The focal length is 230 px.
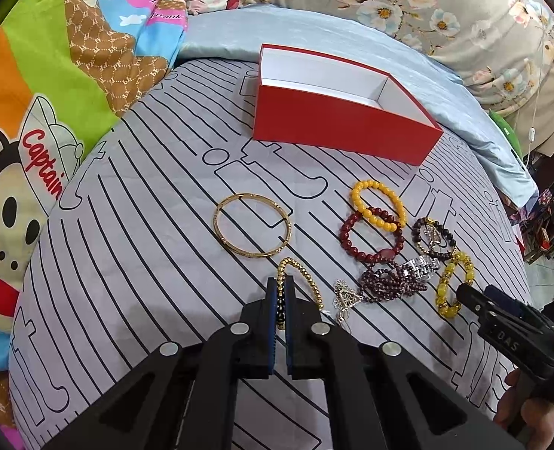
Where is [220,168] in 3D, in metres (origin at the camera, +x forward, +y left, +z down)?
(0.201, 0.051, -0.051)

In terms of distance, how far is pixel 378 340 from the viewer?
145mm

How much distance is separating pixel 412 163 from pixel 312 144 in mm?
143

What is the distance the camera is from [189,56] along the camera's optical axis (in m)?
0.332

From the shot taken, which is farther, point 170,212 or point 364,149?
point 364,149

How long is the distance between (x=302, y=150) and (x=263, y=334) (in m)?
0.198

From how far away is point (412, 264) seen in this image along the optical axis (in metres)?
0.169

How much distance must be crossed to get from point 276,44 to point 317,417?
1.790 feet

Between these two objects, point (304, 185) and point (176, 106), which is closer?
point (304, 185)

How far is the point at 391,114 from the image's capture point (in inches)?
7.79

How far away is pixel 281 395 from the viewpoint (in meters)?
0.118

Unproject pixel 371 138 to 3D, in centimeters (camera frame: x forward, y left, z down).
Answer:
(22.9, -10.5, -9.7)

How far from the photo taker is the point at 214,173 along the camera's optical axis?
19.7 cm

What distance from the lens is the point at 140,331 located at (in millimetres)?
123

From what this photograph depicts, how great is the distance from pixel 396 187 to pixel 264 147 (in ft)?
0.496

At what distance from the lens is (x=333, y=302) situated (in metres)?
0.157

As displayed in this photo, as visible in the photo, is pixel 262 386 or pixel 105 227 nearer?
pixel 262 386

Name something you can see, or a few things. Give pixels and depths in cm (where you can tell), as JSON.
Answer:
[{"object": "gold bangle", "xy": [252, 230]}, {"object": "orange bead bracelet", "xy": [377, 205]}, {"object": "thin gold bead chain", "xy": [302, 276]}, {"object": "cartoon blanket", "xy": [55, 93]}, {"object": "dark red bead bracelet", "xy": [372, 239]}, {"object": "red open box", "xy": [340, 131], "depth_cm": 22.2}]
